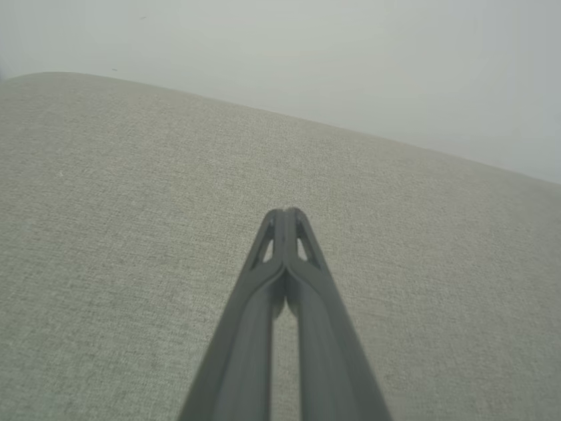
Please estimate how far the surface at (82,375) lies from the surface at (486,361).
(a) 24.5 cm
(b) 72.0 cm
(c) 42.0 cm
a
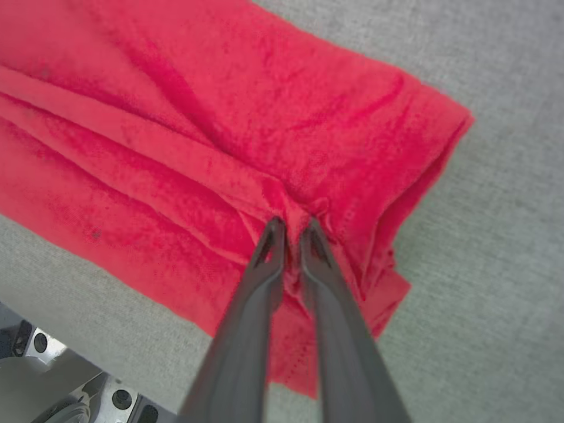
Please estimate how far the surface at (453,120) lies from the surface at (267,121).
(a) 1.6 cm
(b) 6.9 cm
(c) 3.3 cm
b
